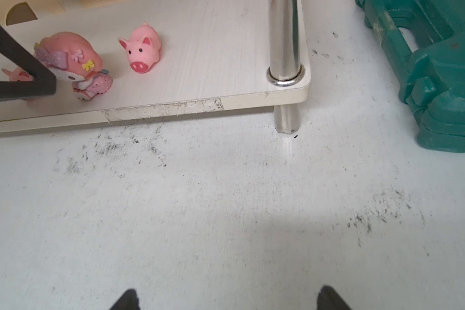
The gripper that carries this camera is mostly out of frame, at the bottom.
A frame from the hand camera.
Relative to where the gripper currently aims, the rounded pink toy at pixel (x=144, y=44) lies 8 centimetres to the left and 6 centimetres up.
